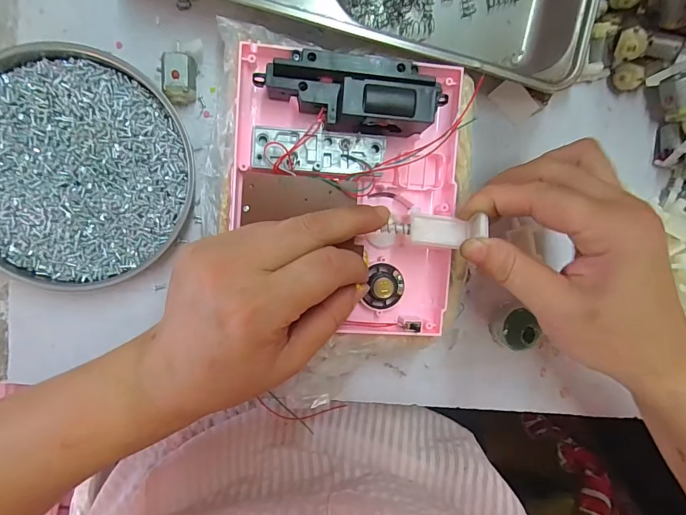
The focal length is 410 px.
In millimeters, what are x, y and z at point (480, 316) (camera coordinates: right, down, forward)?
(102, 44, 300)

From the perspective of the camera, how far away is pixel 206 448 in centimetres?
31.5

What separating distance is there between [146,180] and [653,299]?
0.910 feet

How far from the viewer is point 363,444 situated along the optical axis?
0.320 m

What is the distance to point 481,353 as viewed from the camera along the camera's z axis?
11.90 inches

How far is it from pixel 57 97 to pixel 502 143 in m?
0.284

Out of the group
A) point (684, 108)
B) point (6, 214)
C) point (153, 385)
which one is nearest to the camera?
point (153, 385)

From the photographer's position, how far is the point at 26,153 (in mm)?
236

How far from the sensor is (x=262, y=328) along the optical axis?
181 mm

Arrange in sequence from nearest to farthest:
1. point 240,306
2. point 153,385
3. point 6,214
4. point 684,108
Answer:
point 240,306 → point 153,385 → point 6,214 → point 684,108

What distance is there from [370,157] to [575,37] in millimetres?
153

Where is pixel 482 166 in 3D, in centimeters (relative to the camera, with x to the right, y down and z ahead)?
(9.8, -6.4, 28.6)

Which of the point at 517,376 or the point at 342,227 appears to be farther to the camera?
the point at 517,376

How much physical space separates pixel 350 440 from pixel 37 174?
282 millimetres

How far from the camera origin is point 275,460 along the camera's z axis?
0.307 meters

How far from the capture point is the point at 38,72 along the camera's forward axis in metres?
0.231

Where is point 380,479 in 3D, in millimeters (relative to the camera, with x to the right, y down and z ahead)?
(26, 151, 276)

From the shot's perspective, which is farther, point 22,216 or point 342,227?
point 22,216

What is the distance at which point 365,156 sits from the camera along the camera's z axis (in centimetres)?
24.2

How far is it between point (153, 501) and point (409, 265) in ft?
0.812

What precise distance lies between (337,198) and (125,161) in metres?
0.133

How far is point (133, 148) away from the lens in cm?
24.8

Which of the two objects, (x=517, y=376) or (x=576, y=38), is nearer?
(x=576, y=38)
